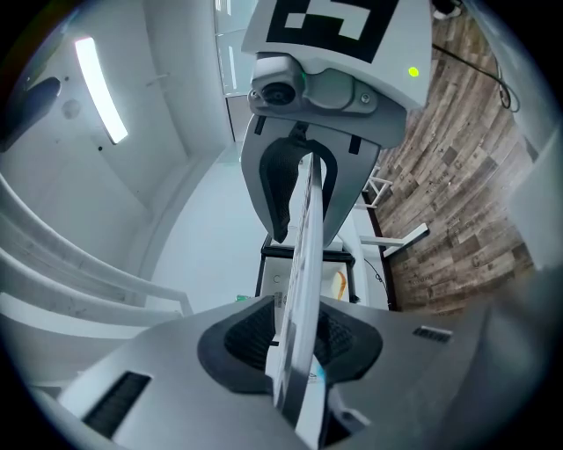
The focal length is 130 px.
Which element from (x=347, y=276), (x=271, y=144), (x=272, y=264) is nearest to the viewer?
(x=271, y=144)

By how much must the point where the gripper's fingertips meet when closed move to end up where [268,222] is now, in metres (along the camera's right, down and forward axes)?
(-0.019, -0.057, 0.007)

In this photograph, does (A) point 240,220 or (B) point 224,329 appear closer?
(B) point 224,329

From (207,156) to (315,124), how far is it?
10.441 ft

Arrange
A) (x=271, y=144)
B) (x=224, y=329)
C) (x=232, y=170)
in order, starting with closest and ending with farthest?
(x=224, y=329) → (x=271, y=144) → (x=232, y=170)

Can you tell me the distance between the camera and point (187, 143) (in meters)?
2.246

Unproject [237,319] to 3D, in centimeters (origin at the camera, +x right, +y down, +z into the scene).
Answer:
(-2.5, 5.4, 6.6)

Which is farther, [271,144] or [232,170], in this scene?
[232,170]

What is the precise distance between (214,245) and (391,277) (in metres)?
1.891

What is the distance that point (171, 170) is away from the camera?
7.128 ft

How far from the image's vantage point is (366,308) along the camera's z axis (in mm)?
60

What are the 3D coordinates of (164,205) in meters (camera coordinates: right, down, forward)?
(-1.900, -0.349, 1.748)

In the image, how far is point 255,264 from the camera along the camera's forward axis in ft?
4.012

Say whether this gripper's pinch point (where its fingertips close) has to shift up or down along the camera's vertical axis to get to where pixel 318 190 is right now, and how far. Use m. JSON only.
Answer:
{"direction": "up", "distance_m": 0.080}

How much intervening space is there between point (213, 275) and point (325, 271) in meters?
1.031

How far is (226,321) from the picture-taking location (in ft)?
0.206

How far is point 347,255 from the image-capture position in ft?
2.134

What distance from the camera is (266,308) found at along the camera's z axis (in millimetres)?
93

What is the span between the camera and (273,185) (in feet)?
0.346

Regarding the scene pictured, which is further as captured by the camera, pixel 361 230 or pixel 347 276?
pixel 361 230

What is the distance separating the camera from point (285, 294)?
76.5 cm

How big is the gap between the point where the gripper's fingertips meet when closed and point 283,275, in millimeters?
764

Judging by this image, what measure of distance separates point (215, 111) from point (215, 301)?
299.0cm

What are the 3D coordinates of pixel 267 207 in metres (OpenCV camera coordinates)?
(-0.011, -0.015, 0.109)

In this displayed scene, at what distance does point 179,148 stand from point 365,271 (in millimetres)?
3520

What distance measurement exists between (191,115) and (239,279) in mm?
2973

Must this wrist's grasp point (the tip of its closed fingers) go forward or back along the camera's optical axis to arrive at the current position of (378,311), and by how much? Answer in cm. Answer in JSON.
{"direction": "back", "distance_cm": 5.6}
